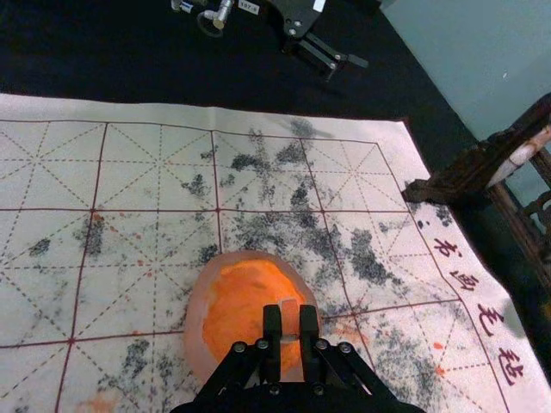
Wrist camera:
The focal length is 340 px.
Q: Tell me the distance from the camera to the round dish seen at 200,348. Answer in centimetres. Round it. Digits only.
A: 21
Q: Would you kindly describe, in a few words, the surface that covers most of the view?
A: A stained whitish sheet with a red grid
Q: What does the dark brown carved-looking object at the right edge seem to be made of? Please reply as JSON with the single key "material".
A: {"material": "wood"}
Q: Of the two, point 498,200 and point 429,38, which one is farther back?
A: point 429,38
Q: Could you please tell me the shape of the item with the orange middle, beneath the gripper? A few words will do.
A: Round, or slightly oval
